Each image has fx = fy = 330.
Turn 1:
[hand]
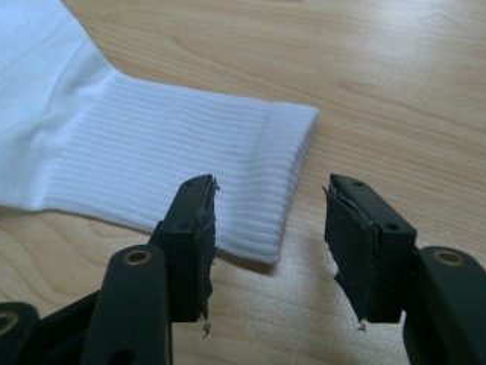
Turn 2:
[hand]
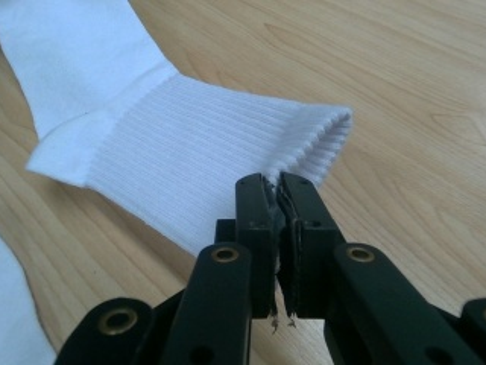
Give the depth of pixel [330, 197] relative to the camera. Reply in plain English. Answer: About 6.4 inches from the camera.
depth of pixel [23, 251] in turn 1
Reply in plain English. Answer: The camera is 5.2 inches from pixel [23, 251] in turn 1.
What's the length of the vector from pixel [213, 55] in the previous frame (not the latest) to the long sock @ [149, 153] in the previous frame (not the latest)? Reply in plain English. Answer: Close to 2.5 inches.
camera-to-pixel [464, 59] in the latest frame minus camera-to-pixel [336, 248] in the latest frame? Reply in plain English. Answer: About 5.0 inches further away.
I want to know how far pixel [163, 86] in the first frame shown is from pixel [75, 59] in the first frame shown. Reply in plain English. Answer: Close to 2.2 inches.
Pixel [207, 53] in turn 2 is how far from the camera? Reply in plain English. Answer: 8.7 inches, roughly.
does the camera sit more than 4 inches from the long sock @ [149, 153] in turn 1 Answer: Yes
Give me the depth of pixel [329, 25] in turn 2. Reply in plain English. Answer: It's about 8.9 inches away.
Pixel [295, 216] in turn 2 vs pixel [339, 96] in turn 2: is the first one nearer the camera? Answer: Yes
